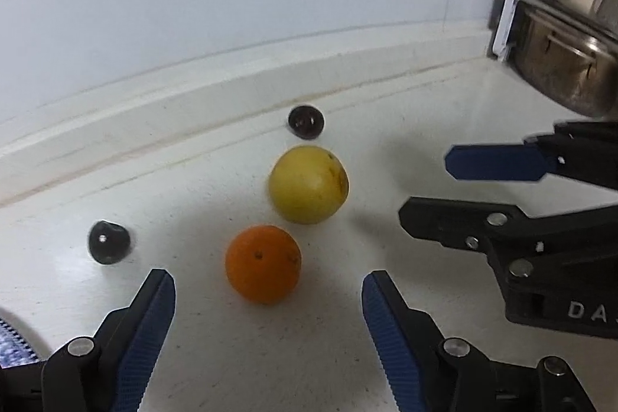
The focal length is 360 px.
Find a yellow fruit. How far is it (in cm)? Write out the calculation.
Position in the image: (306, 180)
Opposite edges: (288, 150), (326, 218)
Span in pixels = √((326 − 288)² + (218 − 150)²) = 78 px
True span ≈ 4.7 cm
Distance = focal length × true span / span in pixels = 360 × 4.7 / 78 = 21.7 cm
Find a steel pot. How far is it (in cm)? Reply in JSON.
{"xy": [559, 58], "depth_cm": 35.7}
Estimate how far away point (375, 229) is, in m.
0.236
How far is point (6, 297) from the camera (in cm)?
18.6
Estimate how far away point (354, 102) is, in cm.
35.5
